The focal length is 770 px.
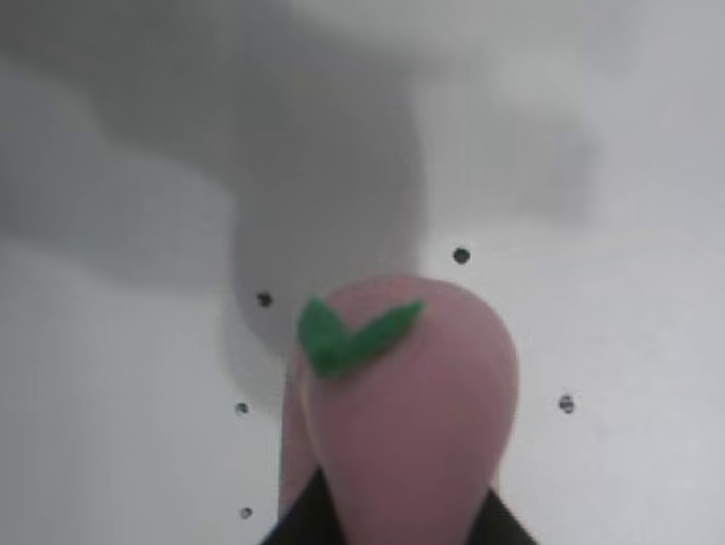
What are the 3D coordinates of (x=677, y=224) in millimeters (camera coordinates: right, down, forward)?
(107, -16, 260)

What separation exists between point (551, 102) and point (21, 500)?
23.5cm

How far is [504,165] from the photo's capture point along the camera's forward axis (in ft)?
0.860

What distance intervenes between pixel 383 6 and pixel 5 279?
161 mm

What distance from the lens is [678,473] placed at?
0.269m

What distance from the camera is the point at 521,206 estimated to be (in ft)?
0.864

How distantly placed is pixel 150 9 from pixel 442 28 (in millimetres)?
98

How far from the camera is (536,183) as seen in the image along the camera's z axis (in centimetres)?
26.2

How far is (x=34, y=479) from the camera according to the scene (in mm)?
288

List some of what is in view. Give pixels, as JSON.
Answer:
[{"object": "peach", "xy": [413, 438]}]

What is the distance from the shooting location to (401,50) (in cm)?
26.0

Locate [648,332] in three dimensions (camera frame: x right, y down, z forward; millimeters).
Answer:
(99, 21, 265)

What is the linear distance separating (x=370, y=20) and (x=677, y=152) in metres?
0.111

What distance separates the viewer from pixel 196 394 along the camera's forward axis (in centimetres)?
28.0

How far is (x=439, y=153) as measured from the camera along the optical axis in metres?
0.263
